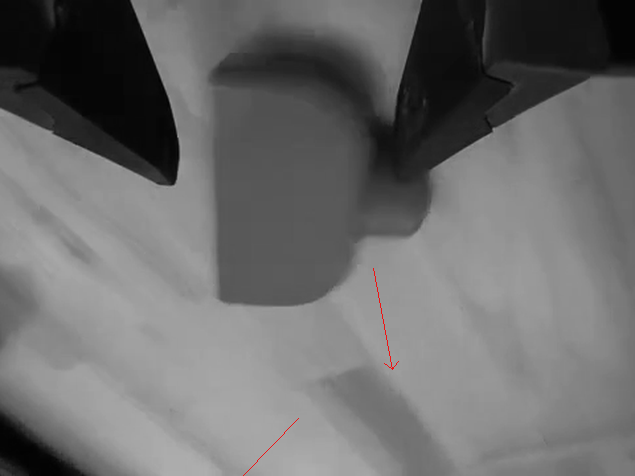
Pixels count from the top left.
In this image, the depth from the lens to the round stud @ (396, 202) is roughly 0.11 metres.
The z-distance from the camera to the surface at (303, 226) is 0.11 metres.
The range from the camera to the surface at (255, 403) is 0.22 metres.
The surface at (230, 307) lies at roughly 0.18 metres from the camera.
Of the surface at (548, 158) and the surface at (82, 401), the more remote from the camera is the surface at (82, 401).
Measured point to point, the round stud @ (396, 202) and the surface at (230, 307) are 0.10 metres apart.
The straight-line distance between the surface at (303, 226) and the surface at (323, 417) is 0.14 metres.
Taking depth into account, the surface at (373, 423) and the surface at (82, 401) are 0.16 metres apart.
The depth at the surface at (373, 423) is 0.21 metres.
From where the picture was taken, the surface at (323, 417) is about 0.22 metres away.
